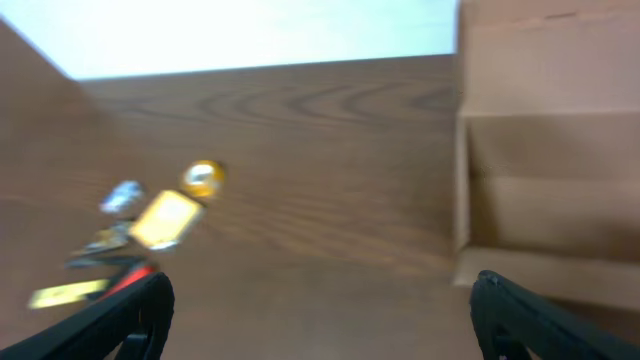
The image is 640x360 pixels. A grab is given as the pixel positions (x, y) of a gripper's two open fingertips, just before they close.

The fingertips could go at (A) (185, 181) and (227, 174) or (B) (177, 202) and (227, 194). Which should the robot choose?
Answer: A

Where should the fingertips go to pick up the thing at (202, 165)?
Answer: [[186, 198], [223, 163]]

